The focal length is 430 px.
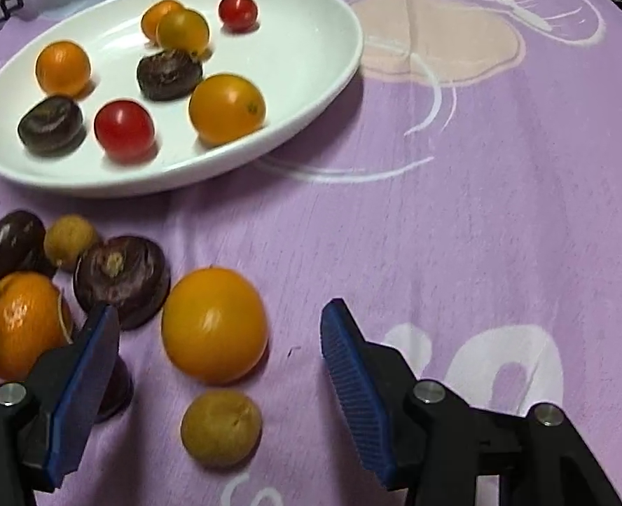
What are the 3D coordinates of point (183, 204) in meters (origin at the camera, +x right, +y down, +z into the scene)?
(-0.059, -0.022, 0.193)

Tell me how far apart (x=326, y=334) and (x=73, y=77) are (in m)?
0.232

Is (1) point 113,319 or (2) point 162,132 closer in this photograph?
(1) point 113,319

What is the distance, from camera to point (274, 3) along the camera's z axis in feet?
0.949

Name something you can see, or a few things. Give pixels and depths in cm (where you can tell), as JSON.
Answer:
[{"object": "white plate", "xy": [320, 72]}, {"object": "small tan fruit", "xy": [222, 427], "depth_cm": 11.9}, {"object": "smooth orange fruit", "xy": [215, 326], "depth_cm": 12.9}]

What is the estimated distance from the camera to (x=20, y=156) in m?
0.203

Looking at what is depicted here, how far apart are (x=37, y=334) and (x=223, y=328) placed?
6.8cm

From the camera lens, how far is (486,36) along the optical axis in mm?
277

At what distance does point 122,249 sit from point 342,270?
0.089 metres

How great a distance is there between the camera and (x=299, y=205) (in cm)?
19.4

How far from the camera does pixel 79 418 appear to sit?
0.076 metres

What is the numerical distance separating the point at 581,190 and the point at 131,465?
0.226m

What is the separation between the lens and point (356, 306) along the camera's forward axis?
16.2 cm

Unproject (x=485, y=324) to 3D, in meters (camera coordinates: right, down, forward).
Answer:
(0.066, 0.028, 0.153)

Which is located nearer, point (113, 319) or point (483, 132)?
point (113, 319)

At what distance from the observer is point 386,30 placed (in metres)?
0.288

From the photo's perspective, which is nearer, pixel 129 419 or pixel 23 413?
pixel 23 413

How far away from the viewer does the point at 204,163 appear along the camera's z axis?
0.163 meters
